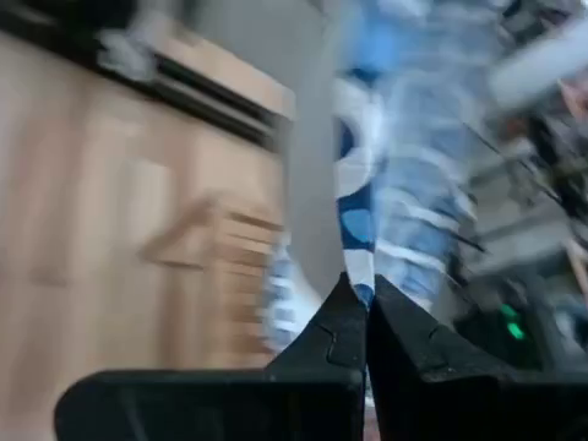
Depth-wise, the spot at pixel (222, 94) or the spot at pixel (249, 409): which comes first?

The spot at pixel (249, 409).

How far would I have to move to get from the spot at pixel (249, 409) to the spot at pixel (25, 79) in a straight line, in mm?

557 millimeters.

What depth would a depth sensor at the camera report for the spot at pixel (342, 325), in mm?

73 millimeters.

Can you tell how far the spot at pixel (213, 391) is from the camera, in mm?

35 millimeters.

